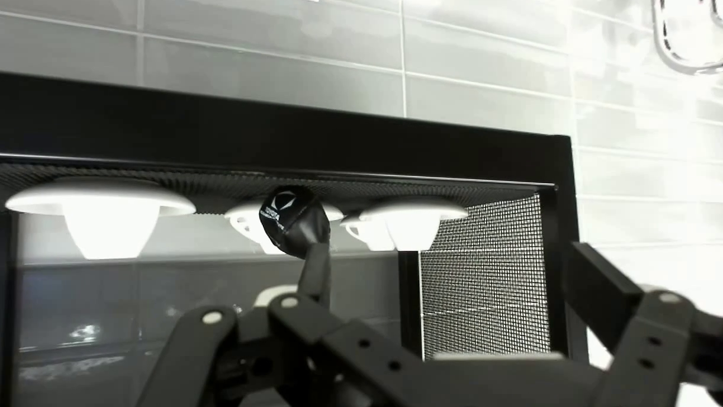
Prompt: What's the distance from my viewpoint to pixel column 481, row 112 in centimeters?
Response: 78.2

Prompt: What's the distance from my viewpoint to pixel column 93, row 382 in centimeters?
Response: 52.0

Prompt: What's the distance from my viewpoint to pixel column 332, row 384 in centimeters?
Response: 9.6

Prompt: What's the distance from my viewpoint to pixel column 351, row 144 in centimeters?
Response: 32.2

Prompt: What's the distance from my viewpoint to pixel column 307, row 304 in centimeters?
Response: 11.4

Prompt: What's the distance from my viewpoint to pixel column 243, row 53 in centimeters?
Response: 62.5

